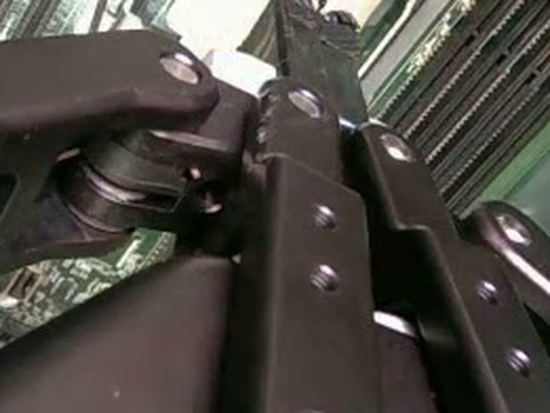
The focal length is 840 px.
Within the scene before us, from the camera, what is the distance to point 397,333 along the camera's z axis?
0.319 feet

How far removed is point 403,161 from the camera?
0.415 feet

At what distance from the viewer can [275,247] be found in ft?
0.28

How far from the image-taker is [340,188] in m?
0.10

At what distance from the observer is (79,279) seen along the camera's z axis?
0.26 meters

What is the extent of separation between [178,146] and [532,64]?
0.13m

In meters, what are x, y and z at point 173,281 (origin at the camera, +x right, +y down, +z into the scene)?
(-0.010, 0.007, 0.085)

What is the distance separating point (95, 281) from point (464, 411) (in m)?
0.19

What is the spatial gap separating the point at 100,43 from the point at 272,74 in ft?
0.13

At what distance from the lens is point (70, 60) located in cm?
10.0

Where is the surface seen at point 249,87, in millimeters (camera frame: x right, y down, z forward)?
(-4, -19, 134)

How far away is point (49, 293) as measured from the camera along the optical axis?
10.17 inches

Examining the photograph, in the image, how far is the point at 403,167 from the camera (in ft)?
0.41

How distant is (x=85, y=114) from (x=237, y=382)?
39mm

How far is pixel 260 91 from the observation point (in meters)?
0.13

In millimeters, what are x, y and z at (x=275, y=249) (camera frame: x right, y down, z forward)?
(0, 4, 87)

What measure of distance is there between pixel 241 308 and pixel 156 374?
1.2 cm

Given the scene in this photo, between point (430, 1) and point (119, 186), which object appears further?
point (430, 1)
